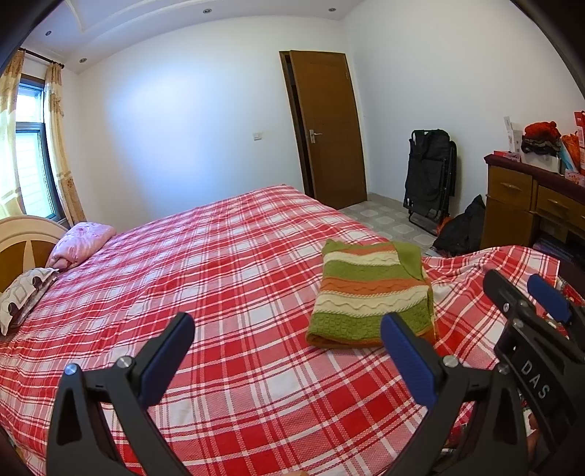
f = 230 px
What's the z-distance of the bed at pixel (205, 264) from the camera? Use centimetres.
~63 centimetres
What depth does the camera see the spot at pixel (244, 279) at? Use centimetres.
~52 centimetres
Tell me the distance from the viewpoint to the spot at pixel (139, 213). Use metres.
~1.95 metres
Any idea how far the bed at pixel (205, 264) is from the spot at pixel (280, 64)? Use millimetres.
~2473 millimetres
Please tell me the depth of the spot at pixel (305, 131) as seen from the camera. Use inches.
~86 inches
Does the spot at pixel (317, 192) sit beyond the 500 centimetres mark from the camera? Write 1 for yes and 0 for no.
0
